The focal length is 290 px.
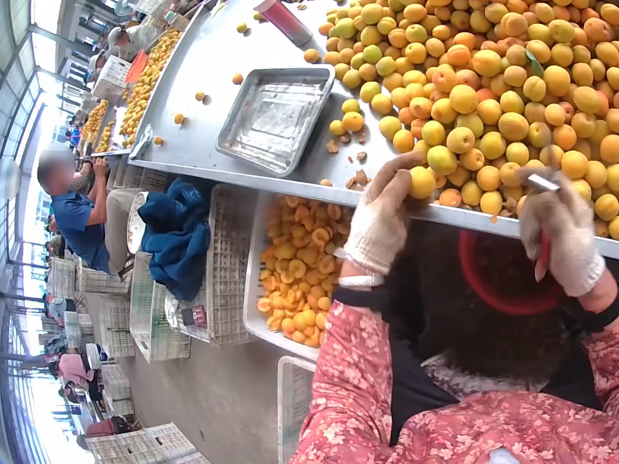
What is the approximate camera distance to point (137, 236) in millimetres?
1327

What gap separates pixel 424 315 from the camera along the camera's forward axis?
0.75 metres

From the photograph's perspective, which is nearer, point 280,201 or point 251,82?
point 251,82

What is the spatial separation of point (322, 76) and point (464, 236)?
456 millimetres

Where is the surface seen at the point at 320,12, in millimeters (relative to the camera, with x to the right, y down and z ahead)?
(-6, -646, 671)

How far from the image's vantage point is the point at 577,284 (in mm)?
186

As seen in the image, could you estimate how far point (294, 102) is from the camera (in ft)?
2.08

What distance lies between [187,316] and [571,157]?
1030 mm

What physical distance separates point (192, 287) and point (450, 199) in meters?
0.78

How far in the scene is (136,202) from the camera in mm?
1301

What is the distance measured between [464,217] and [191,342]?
151.0 centimetres

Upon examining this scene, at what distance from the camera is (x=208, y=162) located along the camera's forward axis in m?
0.83

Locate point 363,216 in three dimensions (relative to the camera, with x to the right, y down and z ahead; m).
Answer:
(0.064, -0.019, 0.334)

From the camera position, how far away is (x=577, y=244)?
0.17 m

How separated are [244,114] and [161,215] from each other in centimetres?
40.0

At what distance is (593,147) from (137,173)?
7.639ft

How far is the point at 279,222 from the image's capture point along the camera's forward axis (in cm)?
86.9

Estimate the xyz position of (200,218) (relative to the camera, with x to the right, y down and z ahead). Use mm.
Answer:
(-342, -37, 852)

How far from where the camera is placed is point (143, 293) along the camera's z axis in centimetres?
148.6

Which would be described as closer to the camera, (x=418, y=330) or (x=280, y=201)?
(x=418, y=330)

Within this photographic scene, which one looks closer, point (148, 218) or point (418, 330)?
point (418, 330)
